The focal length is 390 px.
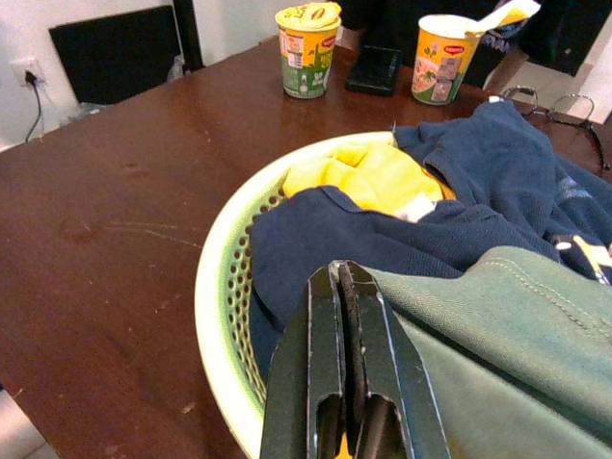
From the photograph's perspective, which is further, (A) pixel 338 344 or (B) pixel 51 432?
(B) pixel 51 432

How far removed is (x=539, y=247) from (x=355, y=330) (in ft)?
0.603

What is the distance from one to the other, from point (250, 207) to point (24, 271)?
248 millimetres

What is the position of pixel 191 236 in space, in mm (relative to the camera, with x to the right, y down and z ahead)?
(-115, 7, 397)

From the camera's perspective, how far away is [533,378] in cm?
9.5

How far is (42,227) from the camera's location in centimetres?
40.9

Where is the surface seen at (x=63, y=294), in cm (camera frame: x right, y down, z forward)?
(-21.6, 5.8, 35.0)

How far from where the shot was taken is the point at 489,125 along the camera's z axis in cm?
29.9

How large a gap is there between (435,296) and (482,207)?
0.443ft

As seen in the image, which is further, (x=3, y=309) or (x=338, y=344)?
(x=3, y=309)

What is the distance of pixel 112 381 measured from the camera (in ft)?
0.972

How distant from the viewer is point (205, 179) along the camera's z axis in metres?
0.459

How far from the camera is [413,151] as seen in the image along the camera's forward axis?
12.20 inches

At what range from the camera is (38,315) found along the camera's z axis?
1.101 feet

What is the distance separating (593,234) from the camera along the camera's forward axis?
25.0 centimetres

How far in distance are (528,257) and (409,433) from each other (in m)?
0.113

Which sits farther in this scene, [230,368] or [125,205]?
[125,205]

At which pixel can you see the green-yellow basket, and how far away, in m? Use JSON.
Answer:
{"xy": [215, 287], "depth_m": 0.231}
